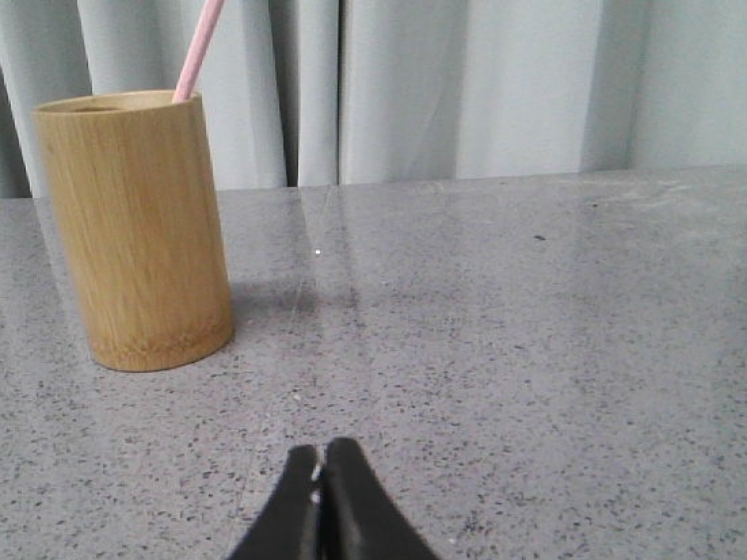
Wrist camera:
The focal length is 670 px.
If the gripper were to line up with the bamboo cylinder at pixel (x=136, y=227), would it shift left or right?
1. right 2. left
2
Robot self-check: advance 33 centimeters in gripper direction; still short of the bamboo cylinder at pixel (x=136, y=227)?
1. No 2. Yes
1
